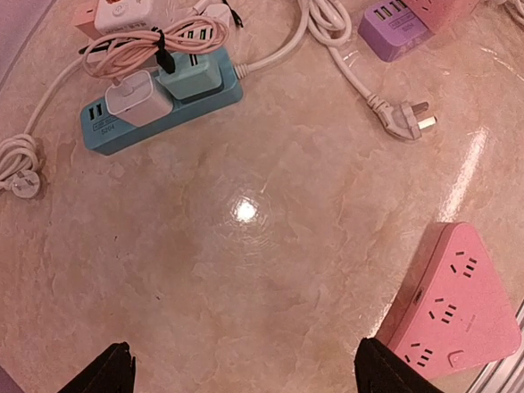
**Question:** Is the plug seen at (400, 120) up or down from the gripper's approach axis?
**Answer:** Up.

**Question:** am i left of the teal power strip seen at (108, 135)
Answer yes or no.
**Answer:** No.

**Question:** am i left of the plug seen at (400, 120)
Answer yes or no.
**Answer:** Yes.

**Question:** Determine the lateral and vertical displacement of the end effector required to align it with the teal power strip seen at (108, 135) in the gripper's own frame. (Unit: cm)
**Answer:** 12.2 centimeters to the left; 2.4 centimeters up.

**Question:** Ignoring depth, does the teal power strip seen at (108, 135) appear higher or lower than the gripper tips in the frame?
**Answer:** Higher.

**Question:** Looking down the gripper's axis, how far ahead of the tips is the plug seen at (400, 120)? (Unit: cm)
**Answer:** ~18.0 centimeters.

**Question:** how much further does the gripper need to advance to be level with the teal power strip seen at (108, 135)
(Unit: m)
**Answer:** ~0.212 meters.

